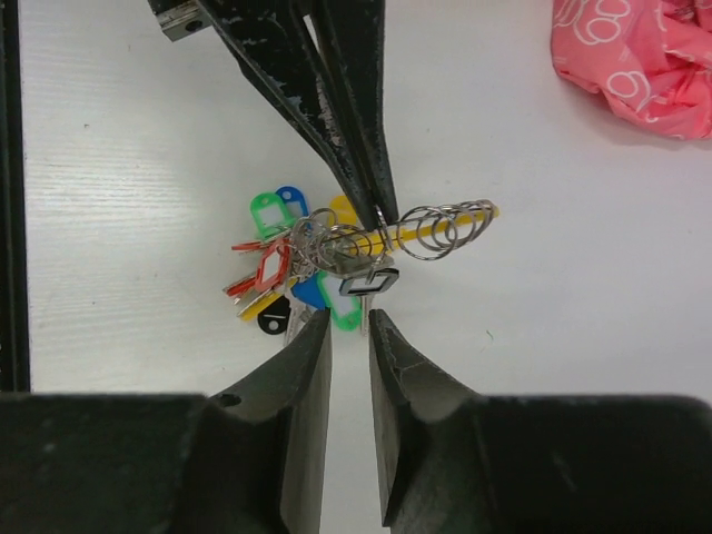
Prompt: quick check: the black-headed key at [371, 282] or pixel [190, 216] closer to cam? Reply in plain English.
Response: I'd say the black-headed key at [371, 282].

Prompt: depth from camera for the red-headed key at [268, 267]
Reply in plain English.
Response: Roughly 0.221 m from the viewpoint.

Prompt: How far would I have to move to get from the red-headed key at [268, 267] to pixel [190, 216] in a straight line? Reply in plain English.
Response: About 0.090 m, straight-line.

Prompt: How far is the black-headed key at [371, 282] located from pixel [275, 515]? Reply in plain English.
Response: 0.113 m

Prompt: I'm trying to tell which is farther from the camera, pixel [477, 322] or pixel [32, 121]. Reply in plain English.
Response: It would be pixel [477, 322].

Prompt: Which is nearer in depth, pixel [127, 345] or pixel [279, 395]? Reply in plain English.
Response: Going with pixel [279, 395].

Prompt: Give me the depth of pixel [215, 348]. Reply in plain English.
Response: I'd say 0.275 m.

